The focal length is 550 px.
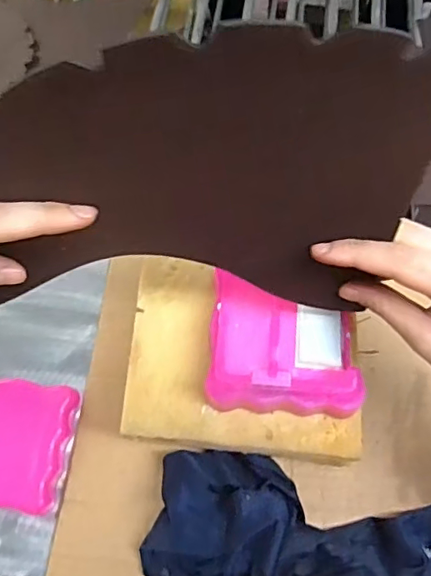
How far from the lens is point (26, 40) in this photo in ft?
2.269

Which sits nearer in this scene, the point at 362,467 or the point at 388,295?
the point at 388,295

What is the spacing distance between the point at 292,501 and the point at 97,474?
0.169 meters

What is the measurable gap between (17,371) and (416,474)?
14.50 inches

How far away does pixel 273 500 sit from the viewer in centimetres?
43.5

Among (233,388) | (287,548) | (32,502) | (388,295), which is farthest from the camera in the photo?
(32,502)

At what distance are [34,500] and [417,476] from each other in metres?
0.321

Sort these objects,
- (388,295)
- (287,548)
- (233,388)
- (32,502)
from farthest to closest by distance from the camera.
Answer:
(32,502) → (287,548) → (233,388) → (388,295)

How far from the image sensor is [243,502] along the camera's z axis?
43.2 centimetres

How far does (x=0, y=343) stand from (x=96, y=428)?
0.431 ft

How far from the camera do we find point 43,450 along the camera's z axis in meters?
0.489

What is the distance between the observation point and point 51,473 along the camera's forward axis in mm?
486

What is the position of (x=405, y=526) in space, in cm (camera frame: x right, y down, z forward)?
(15.1, 18.8, 44.7)

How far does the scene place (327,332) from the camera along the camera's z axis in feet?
1.269

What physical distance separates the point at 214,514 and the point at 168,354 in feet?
0.422

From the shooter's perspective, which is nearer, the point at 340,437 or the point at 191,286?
the point at 340,437

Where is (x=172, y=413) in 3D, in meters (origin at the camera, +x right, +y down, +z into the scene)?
(-0.031, 0.090, 0.407)

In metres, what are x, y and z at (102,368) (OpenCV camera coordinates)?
(-0.104, 0.074, 0.521)

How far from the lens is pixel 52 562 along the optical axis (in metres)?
0.467

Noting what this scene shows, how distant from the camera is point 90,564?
46.7 cm

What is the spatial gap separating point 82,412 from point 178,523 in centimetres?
13.8

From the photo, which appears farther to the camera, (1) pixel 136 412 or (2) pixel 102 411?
(2) pixel 102 411

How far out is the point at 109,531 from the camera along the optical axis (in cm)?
47.7
